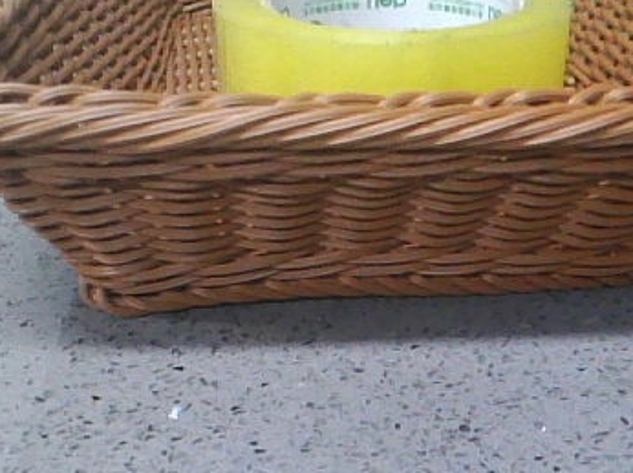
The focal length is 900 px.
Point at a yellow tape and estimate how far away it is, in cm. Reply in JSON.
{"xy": [390, 37], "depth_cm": 23.9}
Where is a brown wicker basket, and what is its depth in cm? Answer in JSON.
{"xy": [390, 165], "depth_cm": 20.4}
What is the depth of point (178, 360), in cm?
23.3
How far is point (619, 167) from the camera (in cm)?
21.0
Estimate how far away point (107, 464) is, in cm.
20.0
